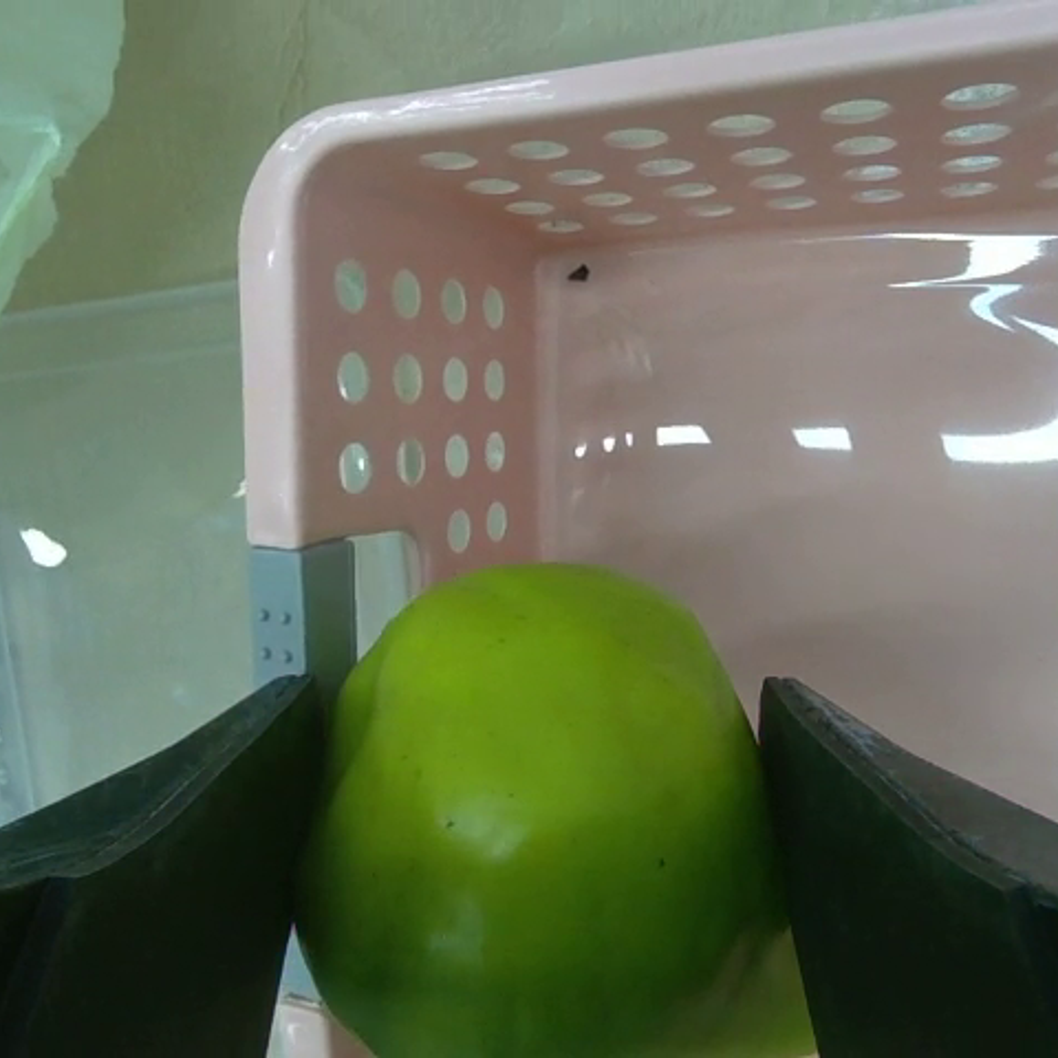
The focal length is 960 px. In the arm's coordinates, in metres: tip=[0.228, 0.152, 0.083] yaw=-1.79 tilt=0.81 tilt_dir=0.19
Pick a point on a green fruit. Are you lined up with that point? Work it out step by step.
Green fruit: pixel (543, 816)
Going straight down, the gripper lands at: (545, 711)
Gap right in the image: about 0.015 m
Gap up in the image: about -0.002 m
Image right, in the arm's axes = (cos(yaw), sin(yaw)) = (cos(-1.79), sin(-1.79)) = (-0.217, -0.976)
Image up, in the arm's axes = (-sin(yaw), cos(yaw)) = (0.976, -0.217)
Move = gap right * image right + gap up * image up = 0.015 * (-0.217, -0.976) + (-0.002) * (0.976, -0.217) = (-0.005, -0.014) m
Goal = tip + move = (0.228, 0.152) + (-0.005, -0.014) = (0.223, 0.138) m
Length of the move = sqrt((-0.005)^2 + (-0.014)^2) = 0.015 m
Lined up (within 0.02 m)? 0.015 < 0.02, so yes
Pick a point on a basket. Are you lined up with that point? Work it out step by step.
Basket: pixel (355, 287)
Going straight down, the gripper lands at: (545, 711)
Gap right in the image: about -0.032 m
Gap up in the image: about 0.068 m
Image right, in the arm's axes = (cos(yaw), sin(yaw)) = (cos(-1.79), sin(-1.79)) = (-0.217, -0.976)
Image up, in the arm's axes = (-sin(yaw), cos(yaw)) = (0.976, -0.217)
Move = gap right * image right + gap up * image up = -0.032 * (-0.217, -0.976) + 0.068 * (0.976, -0.217) = (0.073, 0.016) m
Goal = tip + move = (0.228, 0.152) + (0.073, 0.016) = (0.301, 0.168) m
Length of the move = sqrt(0.073^2 + 0.016^2) = 0.075 m
Lined up (within 0.02 m)? 0.075 >= 0.02, so no
